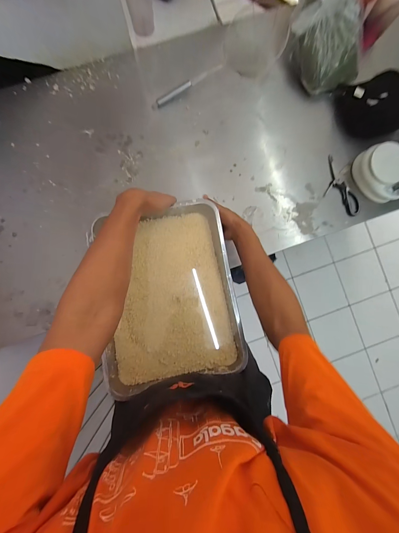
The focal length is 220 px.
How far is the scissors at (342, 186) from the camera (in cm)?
65.9
